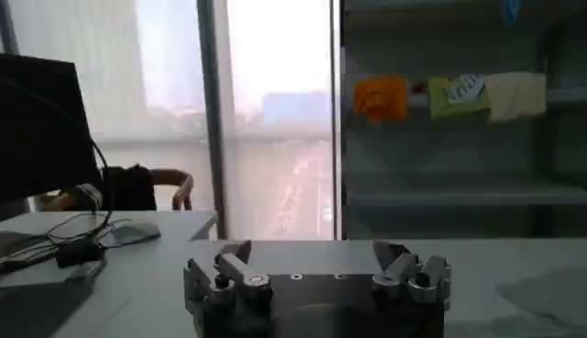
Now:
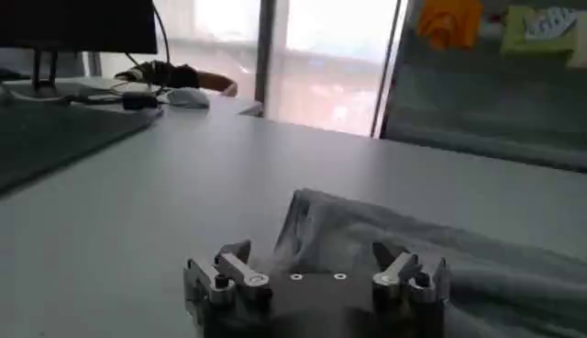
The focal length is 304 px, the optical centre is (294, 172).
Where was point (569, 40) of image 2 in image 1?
[484, 101]
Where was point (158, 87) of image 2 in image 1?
[103, 216]
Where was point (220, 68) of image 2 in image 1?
[173, 160]
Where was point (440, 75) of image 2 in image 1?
[385, 137]
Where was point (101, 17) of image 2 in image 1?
[30, 161]
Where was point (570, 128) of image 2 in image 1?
[509, 164]
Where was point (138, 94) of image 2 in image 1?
[78, 244]
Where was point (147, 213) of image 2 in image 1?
out of view
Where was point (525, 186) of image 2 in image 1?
[494, 282]
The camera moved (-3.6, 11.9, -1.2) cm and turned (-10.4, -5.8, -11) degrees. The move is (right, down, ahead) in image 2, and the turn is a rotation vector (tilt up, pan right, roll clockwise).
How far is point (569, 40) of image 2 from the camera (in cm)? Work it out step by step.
Match in image 1: (484, 101)
Lens distortion: small
With the camera's turn undone = (484, 101) rotated by (10.4, 5.8, 11) degrees = (559, 79)
Disparity in y = 79 - 40 = 39 px
Pixels from centre = 79 - 172 = -93 px
Depth = (focal length × move down - pixels from centre × move ahead) / disparity = (304 × 11.9 - (-93) × (-1.2)) / 39 = (3617.6 - 111.6) / 39 = 3506 / 39 = 89.9 cm
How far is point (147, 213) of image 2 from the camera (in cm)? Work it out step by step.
Match in image 1: out of view, so can't triangulate
Depth by eye ≈ 26.9 cm
